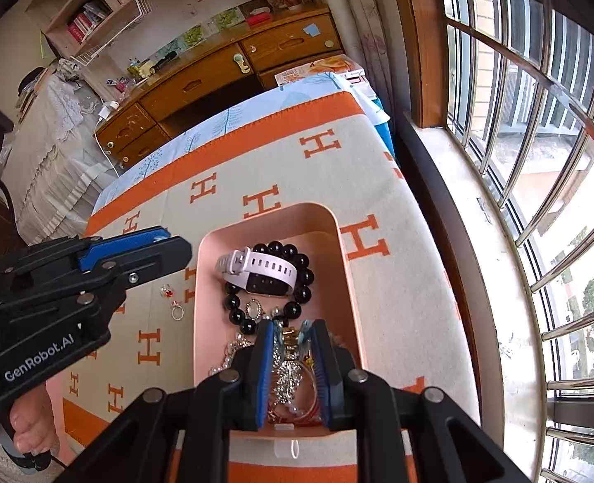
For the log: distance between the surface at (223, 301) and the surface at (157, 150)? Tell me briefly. Straight line: 17.9 in.
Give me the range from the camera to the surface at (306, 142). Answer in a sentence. That's 12.3 in.
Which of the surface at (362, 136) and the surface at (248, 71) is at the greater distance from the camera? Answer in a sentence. The surface at (248, 71) is more distant.
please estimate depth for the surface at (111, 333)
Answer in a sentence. It's 11.1 in away.
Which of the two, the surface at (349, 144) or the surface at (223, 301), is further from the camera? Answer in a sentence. That's the surface at (349, 144).
